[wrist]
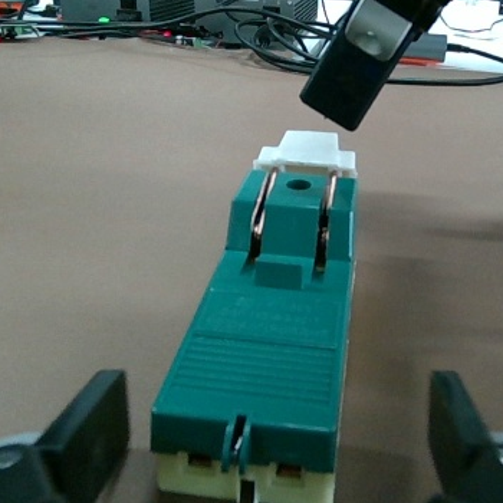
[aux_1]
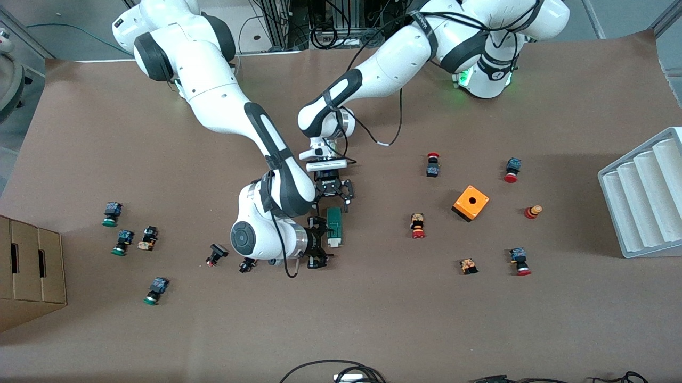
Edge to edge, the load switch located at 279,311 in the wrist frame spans 4 cm.
